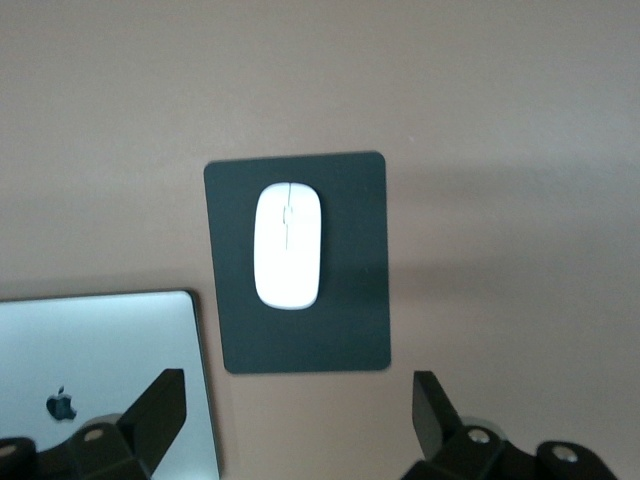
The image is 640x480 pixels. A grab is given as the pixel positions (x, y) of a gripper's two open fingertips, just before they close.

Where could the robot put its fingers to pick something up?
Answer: [[247, 243], [332, 248]]

